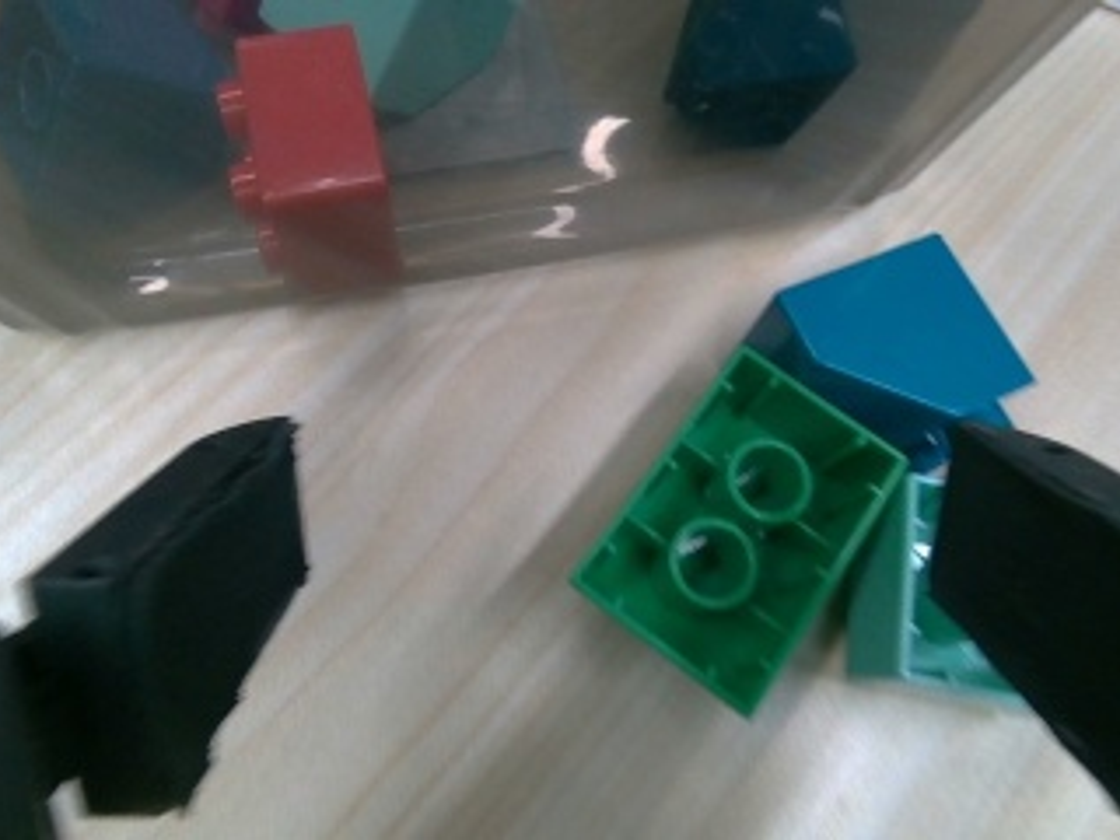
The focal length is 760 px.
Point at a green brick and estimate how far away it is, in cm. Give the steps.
Pixel: (715, 565)
Edge pixels: (659, 648), (832, 411)
Apparent span = sqrt((832 - 659)^2 + (648 - 411)^2) = 293 px
Real span ≈ 4.6 cm
Distance from the camera = focal length * real span / apparent span = 760 * 4.6 / 293 = 11.9 cm
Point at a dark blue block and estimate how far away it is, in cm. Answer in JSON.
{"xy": [764, 61], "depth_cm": 10.9}
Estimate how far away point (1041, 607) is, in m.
0.075
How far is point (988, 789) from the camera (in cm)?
12.5
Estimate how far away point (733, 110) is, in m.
0.120
